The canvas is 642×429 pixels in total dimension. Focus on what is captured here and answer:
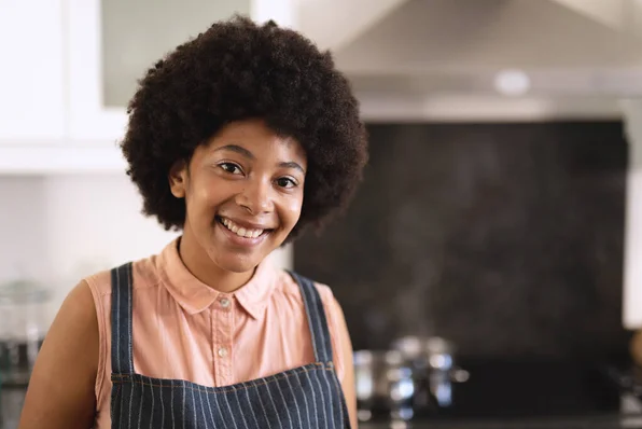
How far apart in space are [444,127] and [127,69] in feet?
2.94

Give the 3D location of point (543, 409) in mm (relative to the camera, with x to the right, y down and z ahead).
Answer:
(526, 460, 1550)

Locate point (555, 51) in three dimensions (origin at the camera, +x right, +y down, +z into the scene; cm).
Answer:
(50, -35, 140)

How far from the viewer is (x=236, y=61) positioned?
29.9 inches

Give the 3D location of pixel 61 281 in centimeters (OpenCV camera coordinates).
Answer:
(-73, 19, 185)

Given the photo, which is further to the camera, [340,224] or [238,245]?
[340,224]

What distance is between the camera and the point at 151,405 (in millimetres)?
801

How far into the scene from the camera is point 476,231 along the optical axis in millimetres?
1910

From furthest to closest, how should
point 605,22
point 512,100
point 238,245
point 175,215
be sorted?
point 512,100, point 605,22, point 175,215, point 238,245

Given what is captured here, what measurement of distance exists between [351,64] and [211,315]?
28.2 inches

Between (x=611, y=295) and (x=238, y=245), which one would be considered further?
(x=611, y=295)

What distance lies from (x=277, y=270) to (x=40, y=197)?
112 centimetres

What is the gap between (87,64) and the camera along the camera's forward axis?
1414 mm

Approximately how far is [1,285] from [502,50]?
1.44 meters

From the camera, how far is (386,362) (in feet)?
5.61

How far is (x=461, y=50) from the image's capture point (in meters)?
1.39

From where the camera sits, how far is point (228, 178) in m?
0.76

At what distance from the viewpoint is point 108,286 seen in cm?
83

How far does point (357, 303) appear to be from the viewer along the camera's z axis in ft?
6.29

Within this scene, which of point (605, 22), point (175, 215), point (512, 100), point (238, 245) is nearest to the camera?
point (238, 245)

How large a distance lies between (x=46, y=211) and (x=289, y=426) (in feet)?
4.12

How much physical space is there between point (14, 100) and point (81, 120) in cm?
14
